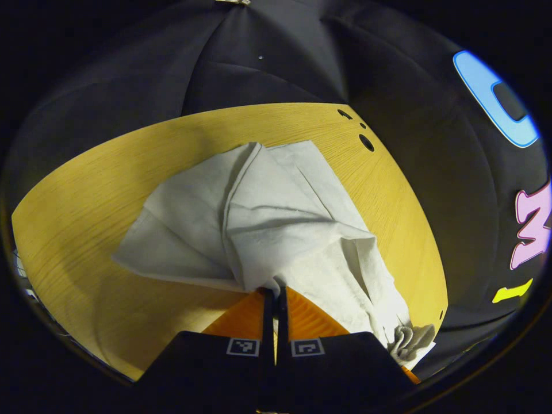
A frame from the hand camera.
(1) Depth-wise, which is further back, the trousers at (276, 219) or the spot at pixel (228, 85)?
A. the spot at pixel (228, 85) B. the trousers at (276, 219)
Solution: A. the spot at pixel (228, 85)
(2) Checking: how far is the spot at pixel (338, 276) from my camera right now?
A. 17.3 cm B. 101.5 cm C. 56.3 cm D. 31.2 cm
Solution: A. 17.3 cm
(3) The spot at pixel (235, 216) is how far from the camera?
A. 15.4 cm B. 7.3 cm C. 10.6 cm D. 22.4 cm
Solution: A. 15.4 cm
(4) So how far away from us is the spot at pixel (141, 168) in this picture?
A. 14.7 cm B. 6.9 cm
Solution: A. 14.7 cm
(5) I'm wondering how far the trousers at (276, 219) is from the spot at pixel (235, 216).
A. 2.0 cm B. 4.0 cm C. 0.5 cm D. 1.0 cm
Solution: B. 4.0 cm
